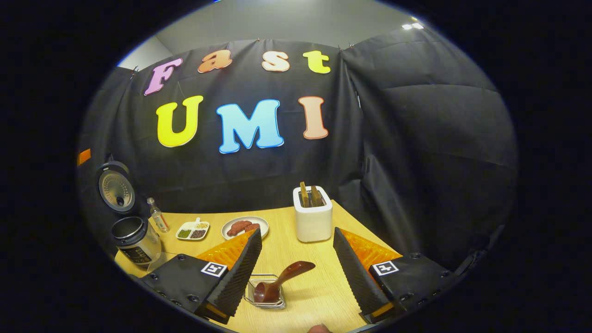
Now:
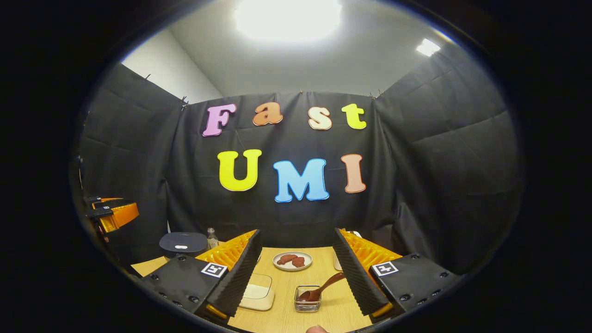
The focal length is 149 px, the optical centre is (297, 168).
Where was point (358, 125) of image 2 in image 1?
[321, 69]
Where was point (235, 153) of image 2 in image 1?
[174, 104]
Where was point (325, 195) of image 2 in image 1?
[279, 141]
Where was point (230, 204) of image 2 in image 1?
[171, 164]
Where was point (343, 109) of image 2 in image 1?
[304, 54]
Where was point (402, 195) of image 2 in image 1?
[371, 146]
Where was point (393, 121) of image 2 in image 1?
[363, 69]
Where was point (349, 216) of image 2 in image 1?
[309, 167]
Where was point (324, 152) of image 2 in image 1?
[279, 93]
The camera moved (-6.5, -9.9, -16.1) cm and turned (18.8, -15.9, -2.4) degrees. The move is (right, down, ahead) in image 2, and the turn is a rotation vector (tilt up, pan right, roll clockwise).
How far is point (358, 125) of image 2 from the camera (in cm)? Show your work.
Same point in image 1: (321, 69)
Lens distortion: too large to triangulate
Depth ≈ 121.0 cm
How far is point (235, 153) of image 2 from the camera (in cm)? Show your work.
Same point in image 1: (174, 104)
Lens distortion: too large to triangulate
Depth ≈ 104.2 cm
